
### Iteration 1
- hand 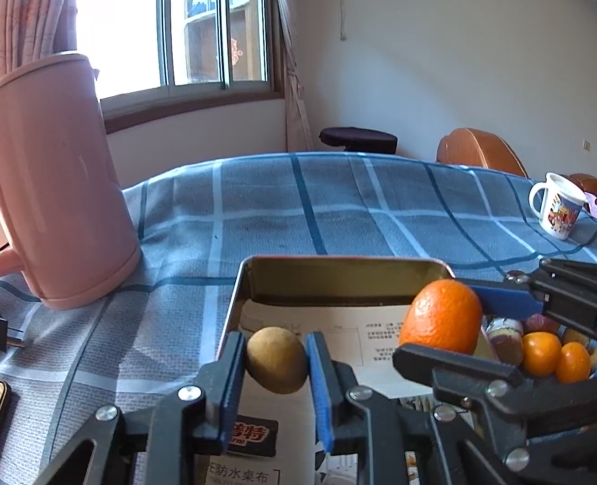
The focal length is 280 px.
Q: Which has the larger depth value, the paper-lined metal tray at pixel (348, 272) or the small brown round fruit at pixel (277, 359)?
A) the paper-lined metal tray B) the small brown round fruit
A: A) the paper-lined metal tray
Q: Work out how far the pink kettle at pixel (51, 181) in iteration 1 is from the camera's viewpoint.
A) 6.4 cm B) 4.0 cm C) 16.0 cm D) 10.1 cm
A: C) 16.0 cm
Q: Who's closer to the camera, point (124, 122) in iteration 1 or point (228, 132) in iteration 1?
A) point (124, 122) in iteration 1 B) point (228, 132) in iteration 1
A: A) point (124, 122) in iteration 1

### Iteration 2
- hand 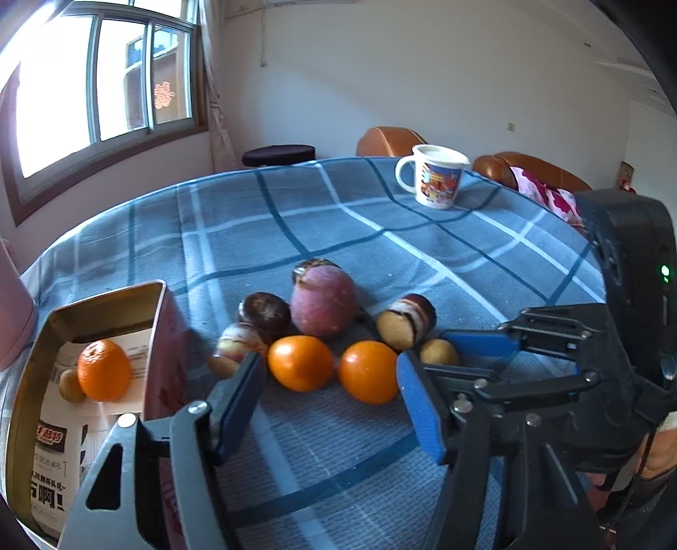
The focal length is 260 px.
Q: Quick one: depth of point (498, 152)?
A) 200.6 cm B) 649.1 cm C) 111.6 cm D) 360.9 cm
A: A) 200.6 cm
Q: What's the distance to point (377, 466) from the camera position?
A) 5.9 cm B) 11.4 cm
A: B) 11.4 cm
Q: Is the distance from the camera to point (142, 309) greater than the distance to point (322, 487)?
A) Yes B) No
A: A) Yes
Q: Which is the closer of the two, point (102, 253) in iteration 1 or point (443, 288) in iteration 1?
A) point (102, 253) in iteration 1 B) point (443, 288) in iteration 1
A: B) point (443, 288) in iteration 1
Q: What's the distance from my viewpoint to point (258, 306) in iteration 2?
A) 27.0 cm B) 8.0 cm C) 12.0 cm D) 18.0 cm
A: D) 18.0 cm
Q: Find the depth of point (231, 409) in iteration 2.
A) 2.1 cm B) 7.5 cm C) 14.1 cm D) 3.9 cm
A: B) 7.5 cm
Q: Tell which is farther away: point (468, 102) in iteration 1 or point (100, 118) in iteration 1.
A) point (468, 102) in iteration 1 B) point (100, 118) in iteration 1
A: A) point (468, 102) in iteration 1
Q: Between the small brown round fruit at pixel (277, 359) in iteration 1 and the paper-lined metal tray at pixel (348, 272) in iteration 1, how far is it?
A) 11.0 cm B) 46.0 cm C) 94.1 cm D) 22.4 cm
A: A) 11.0 cm
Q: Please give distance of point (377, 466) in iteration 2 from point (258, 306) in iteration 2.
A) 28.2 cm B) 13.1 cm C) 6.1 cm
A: B) 13.1 cm
